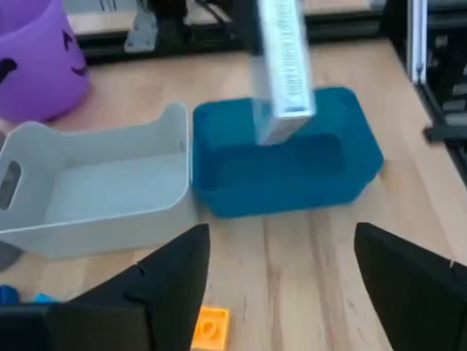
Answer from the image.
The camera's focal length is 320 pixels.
If the gripper pushed the orange-yellow block near x=212, y=323 sideways away from itself, which way would the orange-yellow block near x=212, y=323 slide, left or right, from the camera's view?

left

If the orange-yellow block near x=212, y=323 started tipping sideways toward the blue block near x=2, y=295, which side of the orange-yellow block near x=212, y=323, right or left as the camera sees it, would need a brace?

left

Should the gripper head left in the camera's view if it wants to get sideways closer to the blue block near x=2, y=295?

yes

